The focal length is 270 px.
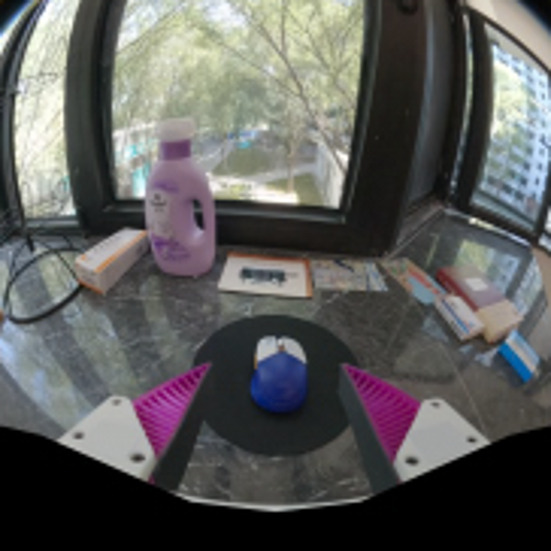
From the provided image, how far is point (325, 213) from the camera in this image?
535 millimetres

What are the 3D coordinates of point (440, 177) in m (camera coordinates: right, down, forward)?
(0.729, -0.432, 0.943)

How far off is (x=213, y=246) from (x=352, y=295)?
0.874 feet

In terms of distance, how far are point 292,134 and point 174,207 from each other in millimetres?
266

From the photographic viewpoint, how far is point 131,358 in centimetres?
31.2

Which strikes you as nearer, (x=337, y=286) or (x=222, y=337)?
(x=222, y=337)

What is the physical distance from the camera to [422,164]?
71.9 cm

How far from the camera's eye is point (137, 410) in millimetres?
91

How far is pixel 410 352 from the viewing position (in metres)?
0.36

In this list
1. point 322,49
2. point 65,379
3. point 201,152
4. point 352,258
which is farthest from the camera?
point 352,258

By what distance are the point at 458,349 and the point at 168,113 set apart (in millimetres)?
707

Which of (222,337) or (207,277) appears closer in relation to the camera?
(222,337)

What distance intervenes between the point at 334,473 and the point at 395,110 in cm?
54.1

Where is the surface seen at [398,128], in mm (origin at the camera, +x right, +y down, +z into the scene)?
(221, -264, 386)

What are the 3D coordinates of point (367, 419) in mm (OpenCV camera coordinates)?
(37, 58, 90)

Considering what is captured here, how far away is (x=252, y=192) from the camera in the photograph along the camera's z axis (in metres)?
0.54

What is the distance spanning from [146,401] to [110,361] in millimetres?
270

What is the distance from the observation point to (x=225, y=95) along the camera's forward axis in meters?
0.42

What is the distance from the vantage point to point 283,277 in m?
0.49

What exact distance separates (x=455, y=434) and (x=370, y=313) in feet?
1.24

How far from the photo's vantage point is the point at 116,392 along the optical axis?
266 millimetres

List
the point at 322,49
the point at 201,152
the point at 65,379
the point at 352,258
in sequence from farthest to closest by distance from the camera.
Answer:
the point at 352,258 > the point at 201,152 > the point at 322,49 > the point at 65,379

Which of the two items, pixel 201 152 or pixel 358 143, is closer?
pixel 358 143
